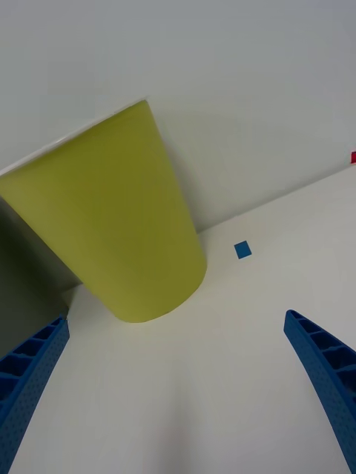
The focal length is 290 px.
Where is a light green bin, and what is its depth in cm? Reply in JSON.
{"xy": [119, 223], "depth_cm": 29.4}
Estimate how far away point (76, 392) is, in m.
0.32
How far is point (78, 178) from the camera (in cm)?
25.9
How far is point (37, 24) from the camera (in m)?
0.35
